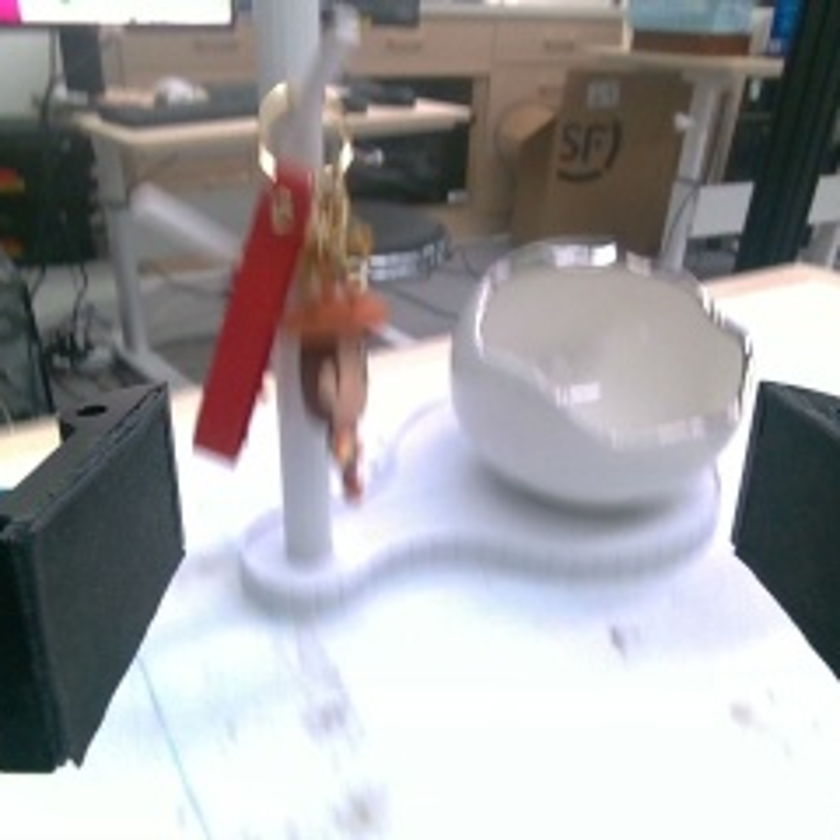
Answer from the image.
**Question:** The white bowl at <603, 372>: how wide?
**Answer:** 12.5 cm.

**Question:** What's the camera's distance to the white bowl at <603, 372>?
**Answer:** 40.3 cm.

**Question:** How far away from the viewer does the small brown charm at <341, 351> sit?
**Answer:** 24.5 cm.

**Question:** what is distance of the red tag at <250, 316> to the camera
**Answer:** 24.8 cm.

